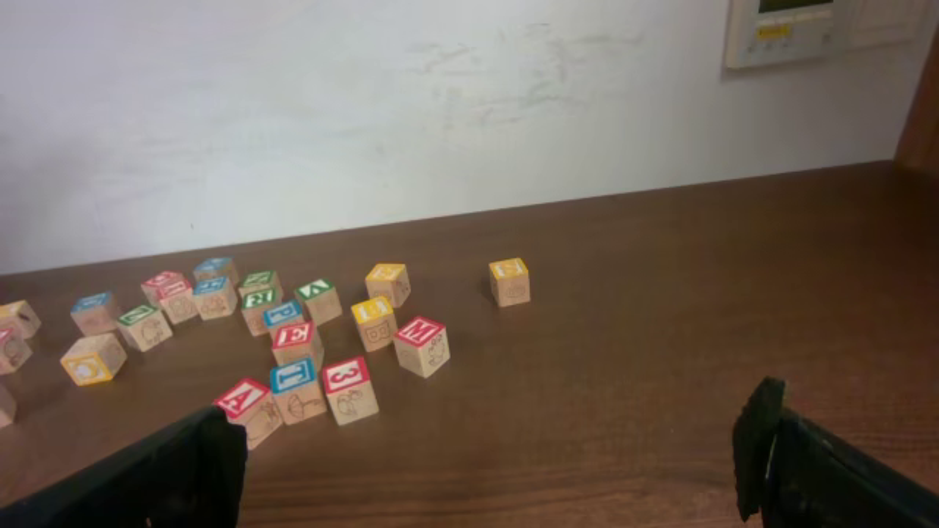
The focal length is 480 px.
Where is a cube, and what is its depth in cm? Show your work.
Pixel: (298, 395)
Endpoints: (287, 364), (305, 418)
Size in pixels = sqrt((305 - 287)^2 + (418 - 364)^2) = 57 px
Physical size ≈ 4.1 cm
Depth = focal length * physical size / size in pixels = 480 * 4.1 / 57 = 34.5 cm
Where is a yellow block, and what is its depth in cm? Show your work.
Pixel: (370, 310)
Endpoints: (355, 315), (389, 304)
Size in pixels = sqrt((389 - 355)^2 + (315 - 304)^2) = 36 px
Physical size ≈ 2.9 cm
Depth = focal length * physical size / size in pixels = 480 * 2.9 / 36 = 38.7 cm
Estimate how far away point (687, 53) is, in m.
0.547
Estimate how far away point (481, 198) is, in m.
0.623
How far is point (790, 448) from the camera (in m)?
0.081
